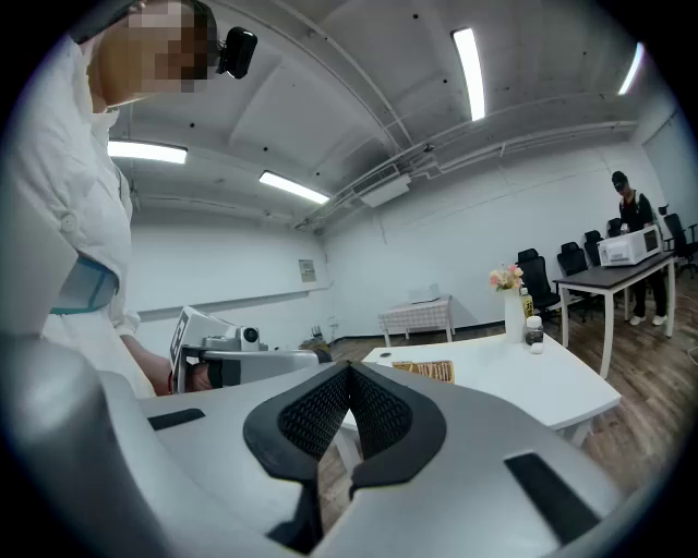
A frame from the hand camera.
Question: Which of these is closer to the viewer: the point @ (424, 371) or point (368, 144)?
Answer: point @ (424, 371)

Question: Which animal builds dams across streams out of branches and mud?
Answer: The beaver.

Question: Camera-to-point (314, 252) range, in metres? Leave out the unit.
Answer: 4.12

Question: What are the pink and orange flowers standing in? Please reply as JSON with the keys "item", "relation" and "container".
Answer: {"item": "flowers", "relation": "in", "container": "white vase"}

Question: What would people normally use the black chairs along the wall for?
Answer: They are normally used for sitting on, for example while working at a desk.

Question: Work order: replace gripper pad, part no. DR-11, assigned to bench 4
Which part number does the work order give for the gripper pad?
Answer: The work order gives part number DR-11.

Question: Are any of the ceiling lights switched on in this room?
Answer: Yes, several are lit.

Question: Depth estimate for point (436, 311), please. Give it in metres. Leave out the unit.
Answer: 1.93

